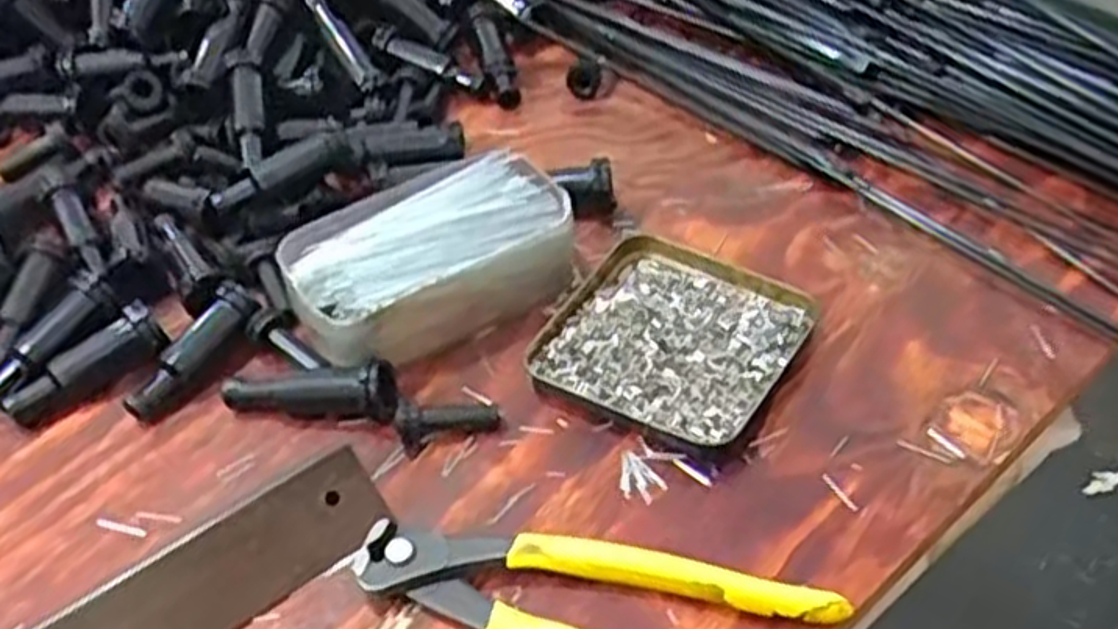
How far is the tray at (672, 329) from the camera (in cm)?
44.8
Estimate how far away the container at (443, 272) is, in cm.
45.9
